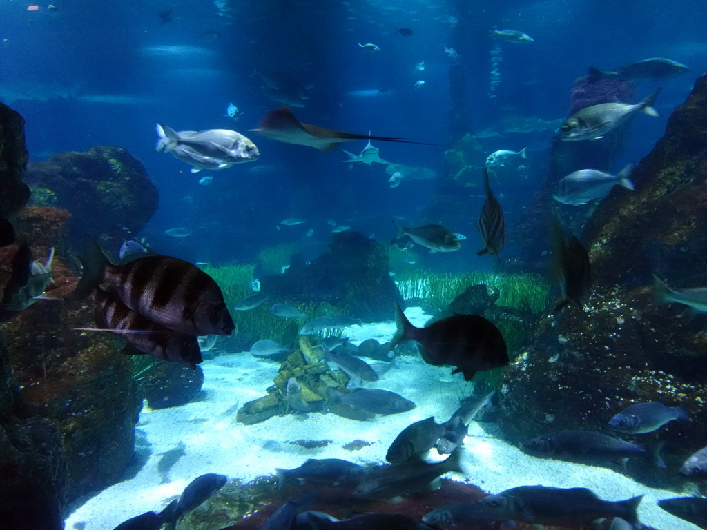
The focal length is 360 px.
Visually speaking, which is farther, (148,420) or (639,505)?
(148,420)

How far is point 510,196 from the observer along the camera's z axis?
73.3 ft

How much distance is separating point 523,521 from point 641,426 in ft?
5.65

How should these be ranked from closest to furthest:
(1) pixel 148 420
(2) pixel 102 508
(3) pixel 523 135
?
(2) pixel 102 508 → (1) pixel 148 420 → (3) pixel 523 135

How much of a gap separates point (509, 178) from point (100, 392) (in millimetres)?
24072

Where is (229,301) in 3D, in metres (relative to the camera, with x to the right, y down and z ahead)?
(-3.34, 0.98, 9.63)

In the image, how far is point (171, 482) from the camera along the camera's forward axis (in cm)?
396

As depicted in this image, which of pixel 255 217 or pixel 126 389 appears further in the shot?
pixel 255 217

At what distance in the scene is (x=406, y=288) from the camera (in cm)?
1264

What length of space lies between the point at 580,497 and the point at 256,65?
1001 inches

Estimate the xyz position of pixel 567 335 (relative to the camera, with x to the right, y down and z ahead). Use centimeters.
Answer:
(279, 92, 466)

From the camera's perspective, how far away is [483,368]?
2.21 m

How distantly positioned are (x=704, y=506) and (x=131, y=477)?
18.9ft

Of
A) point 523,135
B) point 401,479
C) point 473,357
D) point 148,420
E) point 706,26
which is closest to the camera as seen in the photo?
point 473,357

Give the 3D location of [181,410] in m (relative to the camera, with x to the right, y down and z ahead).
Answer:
(-2.80, 2.38, 5.83)

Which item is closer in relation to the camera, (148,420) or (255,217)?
(148,420)

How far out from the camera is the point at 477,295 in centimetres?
697

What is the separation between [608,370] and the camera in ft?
14.3

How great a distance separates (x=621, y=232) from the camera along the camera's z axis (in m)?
4.90

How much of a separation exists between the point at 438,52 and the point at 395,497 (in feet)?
115

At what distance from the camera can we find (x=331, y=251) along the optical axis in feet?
41.8

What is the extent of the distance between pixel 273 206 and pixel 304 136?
2686cm

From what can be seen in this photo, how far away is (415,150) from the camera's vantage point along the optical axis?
59.6 metres
